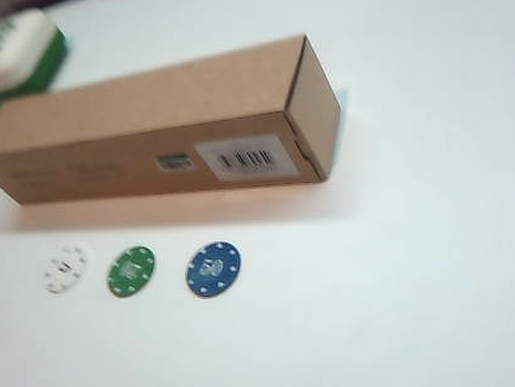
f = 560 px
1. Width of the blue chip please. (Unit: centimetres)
3.8 cm
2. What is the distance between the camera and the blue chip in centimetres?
35.6 cm
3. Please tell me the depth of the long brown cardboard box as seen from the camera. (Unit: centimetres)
32.7 cm
